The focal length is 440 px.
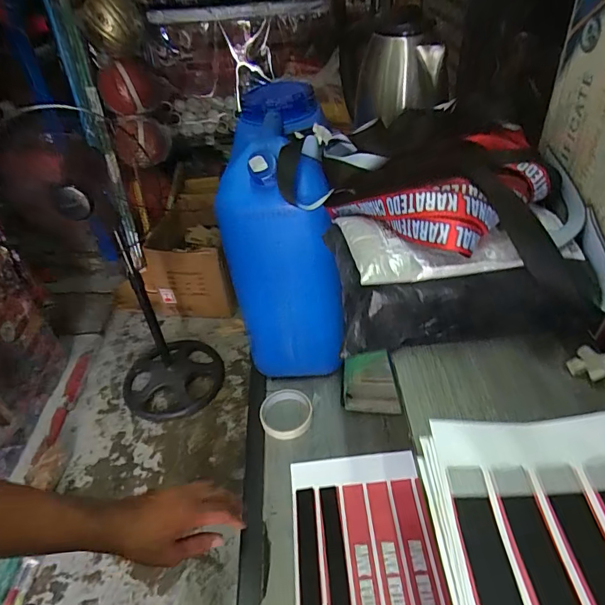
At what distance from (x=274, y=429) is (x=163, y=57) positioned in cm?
238.5

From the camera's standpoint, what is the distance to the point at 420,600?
53.5 cm

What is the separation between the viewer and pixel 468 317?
0.454 m

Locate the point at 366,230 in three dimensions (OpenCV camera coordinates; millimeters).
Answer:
(64, -72, 445)

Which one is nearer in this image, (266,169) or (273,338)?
(266,169)

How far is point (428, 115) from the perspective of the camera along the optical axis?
591mm

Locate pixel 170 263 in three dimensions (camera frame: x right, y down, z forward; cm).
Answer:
(-60.5, -18.0, 204.0)

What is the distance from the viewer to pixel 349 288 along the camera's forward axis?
453 mm

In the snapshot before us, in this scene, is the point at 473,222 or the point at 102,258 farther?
the point at 102,258

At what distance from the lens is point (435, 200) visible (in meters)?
0.379

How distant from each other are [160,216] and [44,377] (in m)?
0.907

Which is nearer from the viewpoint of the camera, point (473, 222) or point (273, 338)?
point (473, 222)

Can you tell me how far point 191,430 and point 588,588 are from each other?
1550mm

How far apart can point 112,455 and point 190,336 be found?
66.0 centimetres

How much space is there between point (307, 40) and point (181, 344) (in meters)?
1.560

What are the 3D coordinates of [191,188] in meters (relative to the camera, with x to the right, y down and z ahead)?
(-0.651, -0.668, 2.605)

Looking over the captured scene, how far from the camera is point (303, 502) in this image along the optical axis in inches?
25.32

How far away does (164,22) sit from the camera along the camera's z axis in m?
2.243

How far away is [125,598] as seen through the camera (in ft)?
4.189

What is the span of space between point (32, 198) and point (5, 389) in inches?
27.46

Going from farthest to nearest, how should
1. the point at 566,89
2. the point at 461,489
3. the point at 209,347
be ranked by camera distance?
the point at 209,347, the point at 566,89, the point at 461,489

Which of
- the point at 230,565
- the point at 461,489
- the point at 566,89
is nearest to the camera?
the point at 461,489

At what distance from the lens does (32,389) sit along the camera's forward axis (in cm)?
172.6
